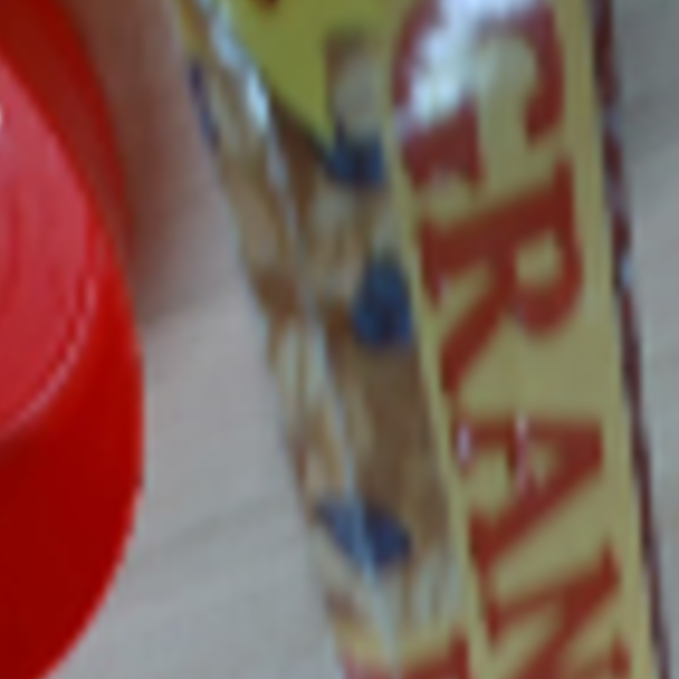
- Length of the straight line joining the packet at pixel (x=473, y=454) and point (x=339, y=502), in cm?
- Estimated: 1.3 cm.
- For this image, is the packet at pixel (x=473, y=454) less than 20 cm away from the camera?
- Yes
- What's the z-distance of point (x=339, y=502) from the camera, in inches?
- Estimated at 4.2 in.
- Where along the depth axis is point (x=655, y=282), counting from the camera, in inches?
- Somewhere near 9.5 in.
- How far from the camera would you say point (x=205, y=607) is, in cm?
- Somewhere near 27.0 cm.
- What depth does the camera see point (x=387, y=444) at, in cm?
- Around 10.4 cm.
